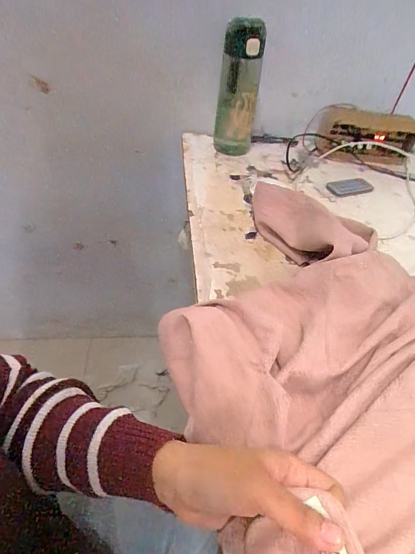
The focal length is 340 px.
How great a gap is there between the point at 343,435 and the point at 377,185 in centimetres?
53.4

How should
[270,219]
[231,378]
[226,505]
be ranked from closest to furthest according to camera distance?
[226,505] → [231,378] → [270,219]

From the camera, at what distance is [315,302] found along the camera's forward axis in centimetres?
36.8

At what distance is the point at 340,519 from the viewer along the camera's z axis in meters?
0.205

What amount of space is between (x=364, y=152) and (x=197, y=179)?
36.2 centimetres

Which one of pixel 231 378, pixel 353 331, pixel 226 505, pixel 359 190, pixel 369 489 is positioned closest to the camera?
pixel 226 505

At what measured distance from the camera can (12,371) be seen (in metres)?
0.317

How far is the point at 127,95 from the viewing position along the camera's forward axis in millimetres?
526

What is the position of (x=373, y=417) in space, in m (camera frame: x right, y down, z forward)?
(0.133, 0.112, 0.273)

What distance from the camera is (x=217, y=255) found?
48.3cm

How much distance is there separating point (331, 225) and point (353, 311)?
0.130 metres

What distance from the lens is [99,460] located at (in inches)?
10.36

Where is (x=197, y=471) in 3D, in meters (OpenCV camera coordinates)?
(-0.007, 0.129, 0.228)

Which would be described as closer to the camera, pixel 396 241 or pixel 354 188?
pixel 396 241

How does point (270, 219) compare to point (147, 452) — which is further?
point (270, 219)

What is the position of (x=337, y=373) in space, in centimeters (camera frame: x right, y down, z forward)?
(11.7, 8.7, 30.9)

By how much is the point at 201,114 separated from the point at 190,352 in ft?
1.726

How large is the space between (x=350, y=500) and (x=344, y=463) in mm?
23

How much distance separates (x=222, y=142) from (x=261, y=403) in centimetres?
59.0

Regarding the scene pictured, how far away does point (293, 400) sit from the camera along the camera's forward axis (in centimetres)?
32.2

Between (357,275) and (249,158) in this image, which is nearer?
(357,275)

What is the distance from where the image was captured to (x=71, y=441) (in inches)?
10.62

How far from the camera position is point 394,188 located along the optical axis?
64.2 centimetres
